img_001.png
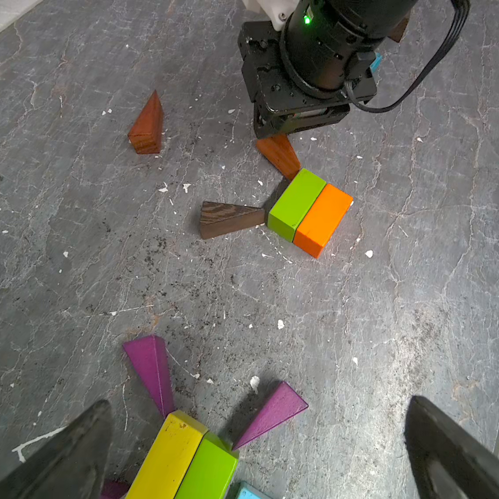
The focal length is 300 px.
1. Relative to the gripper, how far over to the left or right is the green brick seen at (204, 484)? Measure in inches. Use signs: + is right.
-1.5
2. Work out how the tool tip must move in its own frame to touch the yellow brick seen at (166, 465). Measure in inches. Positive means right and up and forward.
(-2.6, -5.1, 2.3)
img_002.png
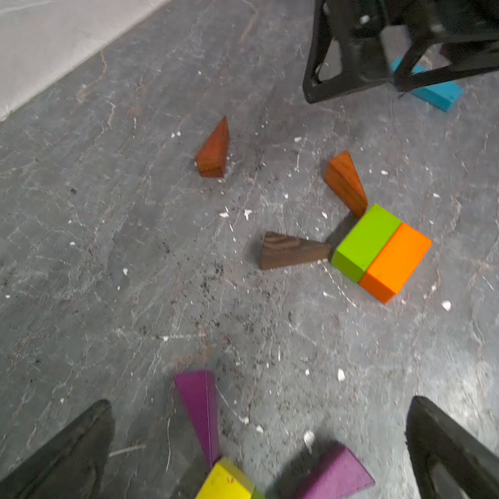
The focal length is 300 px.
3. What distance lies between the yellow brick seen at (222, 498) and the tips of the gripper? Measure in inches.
5.4
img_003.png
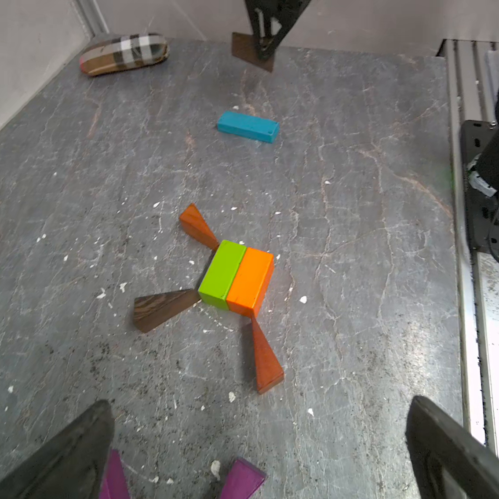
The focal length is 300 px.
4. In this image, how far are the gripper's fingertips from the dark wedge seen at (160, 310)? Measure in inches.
8.5
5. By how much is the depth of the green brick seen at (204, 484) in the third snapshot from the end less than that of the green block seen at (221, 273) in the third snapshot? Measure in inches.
3.9
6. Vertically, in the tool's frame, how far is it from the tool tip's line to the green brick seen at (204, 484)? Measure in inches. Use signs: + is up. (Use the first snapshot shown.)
-5.3
